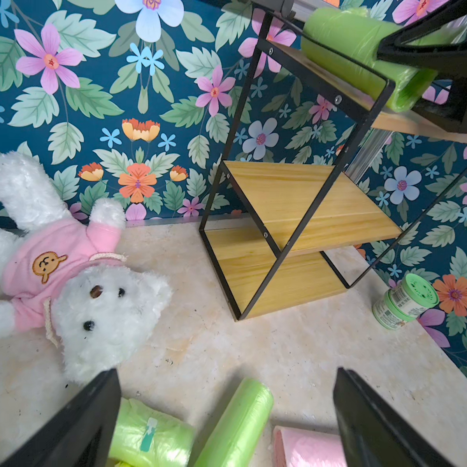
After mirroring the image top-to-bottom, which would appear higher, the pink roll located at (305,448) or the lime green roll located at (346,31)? The pink roll
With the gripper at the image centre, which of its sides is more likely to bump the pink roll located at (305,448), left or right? Right
